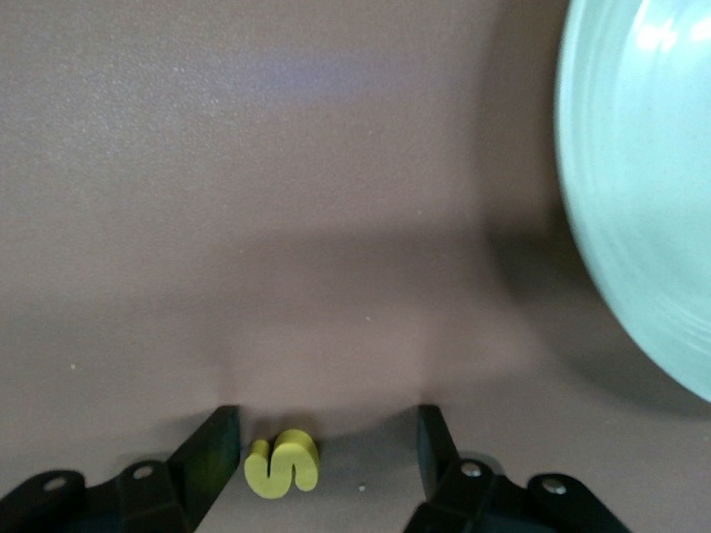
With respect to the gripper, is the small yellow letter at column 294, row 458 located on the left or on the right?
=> left
